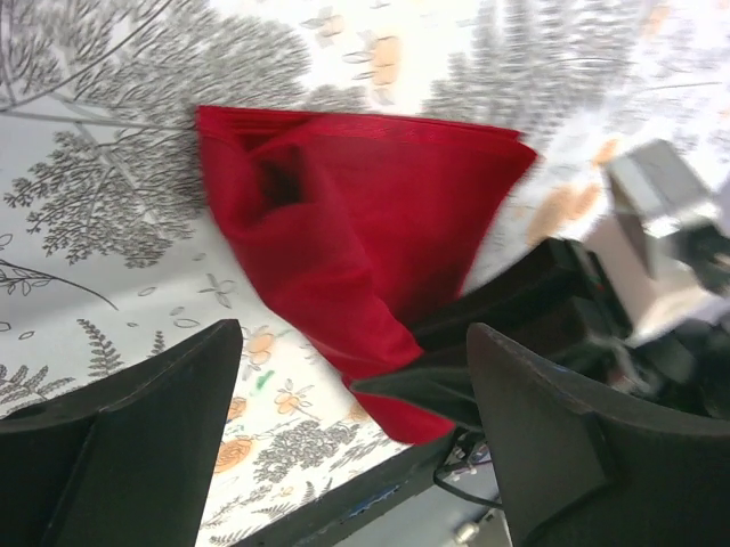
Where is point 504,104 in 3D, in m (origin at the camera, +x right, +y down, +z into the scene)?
(0.070, -0.082, 0.209)

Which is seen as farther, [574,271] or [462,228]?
[462,228]

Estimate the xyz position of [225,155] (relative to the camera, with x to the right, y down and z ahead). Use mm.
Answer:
(-40, -38, 138)

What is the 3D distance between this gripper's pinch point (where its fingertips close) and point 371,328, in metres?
0.044

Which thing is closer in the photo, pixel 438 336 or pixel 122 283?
pixel 122 283

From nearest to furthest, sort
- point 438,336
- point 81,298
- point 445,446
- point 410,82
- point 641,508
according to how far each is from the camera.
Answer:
1. point 641,508
2. point 81,298
3. point 410,82
4. point 438,336
5. point 445,446

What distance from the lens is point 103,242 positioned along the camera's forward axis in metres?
0.137

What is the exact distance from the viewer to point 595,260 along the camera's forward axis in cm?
21.5

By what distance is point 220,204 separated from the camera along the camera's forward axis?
0.144 meters

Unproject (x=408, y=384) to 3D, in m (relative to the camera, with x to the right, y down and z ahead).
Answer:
(0.028, 0.056, 0.233)

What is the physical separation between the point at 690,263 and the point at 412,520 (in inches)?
20.97

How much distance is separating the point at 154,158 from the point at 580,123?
0.235 meters

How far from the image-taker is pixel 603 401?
3.18 inches

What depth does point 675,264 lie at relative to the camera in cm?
16.8

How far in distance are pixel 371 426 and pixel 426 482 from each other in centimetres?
23.3

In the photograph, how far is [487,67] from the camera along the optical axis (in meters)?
0.189

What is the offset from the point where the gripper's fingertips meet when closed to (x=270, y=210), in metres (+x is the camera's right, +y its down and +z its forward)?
(-0.028, -0.041, 0.006)

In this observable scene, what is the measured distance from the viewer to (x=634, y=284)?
7.47 inches

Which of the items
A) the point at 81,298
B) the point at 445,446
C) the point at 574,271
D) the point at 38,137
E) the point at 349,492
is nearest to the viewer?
the point at 38,137

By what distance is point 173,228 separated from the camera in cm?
14.8

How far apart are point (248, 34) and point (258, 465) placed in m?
0.235

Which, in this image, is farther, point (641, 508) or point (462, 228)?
point (462, 228)

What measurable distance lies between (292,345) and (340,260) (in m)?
0.075

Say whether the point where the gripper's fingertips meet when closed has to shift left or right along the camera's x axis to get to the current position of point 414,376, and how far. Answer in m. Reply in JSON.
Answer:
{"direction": "right", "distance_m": 0.031}

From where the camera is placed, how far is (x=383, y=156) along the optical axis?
18.2 cm

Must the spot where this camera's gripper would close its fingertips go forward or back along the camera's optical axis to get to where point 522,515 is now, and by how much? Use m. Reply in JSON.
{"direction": "back", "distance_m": 0.049}

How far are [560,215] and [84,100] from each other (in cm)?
29.5
